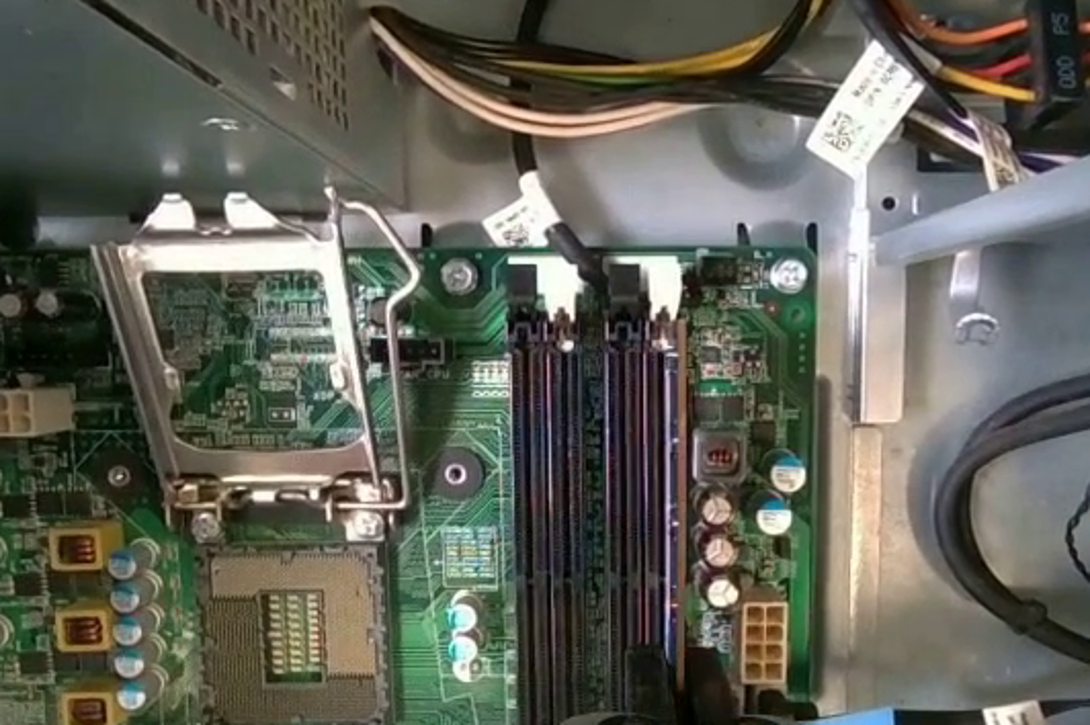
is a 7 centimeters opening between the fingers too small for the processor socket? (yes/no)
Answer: No.
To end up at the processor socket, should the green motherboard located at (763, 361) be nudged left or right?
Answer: Left.
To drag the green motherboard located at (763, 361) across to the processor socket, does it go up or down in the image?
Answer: Down.
